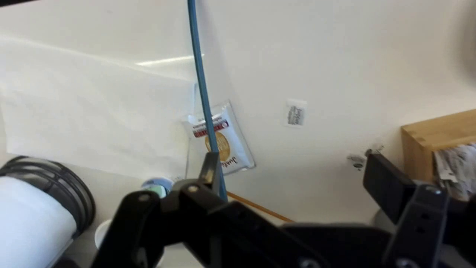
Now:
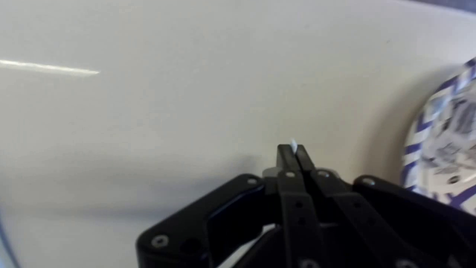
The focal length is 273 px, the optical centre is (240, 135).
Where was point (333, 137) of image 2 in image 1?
[427, 32]
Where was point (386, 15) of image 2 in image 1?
out of view
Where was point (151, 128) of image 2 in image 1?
[305, 54]
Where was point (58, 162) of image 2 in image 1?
[259, 84]
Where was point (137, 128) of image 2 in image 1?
[297, 56]
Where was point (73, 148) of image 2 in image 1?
[266, 74]
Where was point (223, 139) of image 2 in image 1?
[348, 51]
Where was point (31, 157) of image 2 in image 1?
[247, 83]
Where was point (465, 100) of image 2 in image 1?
out of view
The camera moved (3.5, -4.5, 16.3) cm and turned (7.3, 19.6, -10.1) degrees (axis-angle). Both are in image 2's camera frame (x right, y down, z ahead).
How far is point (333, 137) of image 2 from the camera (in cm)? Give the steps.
Same point in image 1: (427, 32)
Lens distortion: small
Without the rotation = (427, 32) rotated by (-7.3, -19.6, 10.1) degrees = (318, 103)
Parallax in y = 103 - 137 = -34 px
Pixels from centre = 103 - 135 = -32 px
Depth = (focal length · move down - pixels from centre · move ahead) / parallax = (273 · (-4.5) - (-32) · 16.3) / (-34) = (-1228.5 - (-521.6)) / (-34) = -706.9 / (-34) = 20.8 cm
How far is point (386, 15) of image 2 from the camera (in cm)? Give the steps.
Same point in image 1: out of view, so can't triangulate
Depth by eye ≈ 19.0 cm
